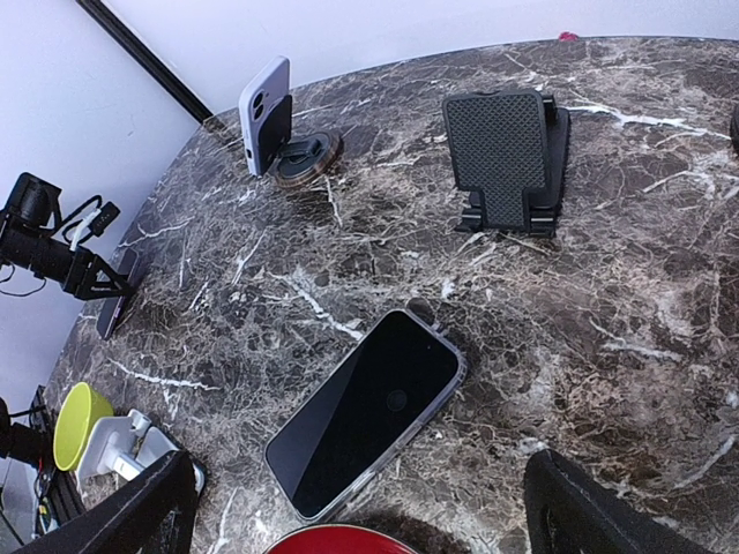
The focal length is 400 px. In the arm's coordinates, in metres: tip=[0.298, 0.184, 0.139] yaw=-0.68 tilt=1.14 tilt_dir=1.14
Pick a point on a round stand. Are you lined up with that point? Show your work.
Round stand: at (301, 164)
Where the gripper would land if lowered straight down: (477, 496)
Gap right in the image ≈ -0.139 m
Gap up in the image ≈ 0.347 m
Image right, in the arm's axes = (cos(yaw), sin(yaw)) = (cos(-0.68), sin(-0.68)) = (0.778, -0.629)
Image up, in the arm's axes = (-sin(yaw), cos(yaw)) = (0.629, 0.778)
Move = gap right × image right + gap up × image up = -0.139 × (0.778, -0.629) + 0.347 × (0.629, 0.778) = (0.110, 0.357) m
Target = tip + move = (0.298, 0.184) + (0.110, 0.357) = (0.408, 0.541) m
Length of the move = √(0.110² + 0.357²) = 0.374 m
Lined up (within 0.02 m)? 0.374 ≥ 0.02, so no
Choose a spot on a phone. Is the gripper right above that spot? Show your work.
Phone: at (394, 381)
Where the gripper would land if lowered straight down: (477, 496)
Gap right in the image ≈ -0.042 m
Gap up in the image ≈ 0.076 m
Image right, in the arm's axes = (cos(yaw), sin(yaw)) = (cos(-0.68), sin(-0.68)) = (0.778, -0.629)
Image up, in the arm's axes = (-sin(yaw), cos(yaw)) = (0.629, 0.778)
Move = gap right × image right + gap up × image up = -0.042 × (0.778, -0.629) + 0.076 × (0.629, 0.778) = (0.015, 0.086) m
Target = tip + move = (0.298, 0.184) + (0.015, 0.086) = (0.313, 0.270) m
Length of the move = √(0.015² + 0.086²) = 0.087 m
Lined up (within 0.02 m)? 0.087 ≥ 0.02, so no
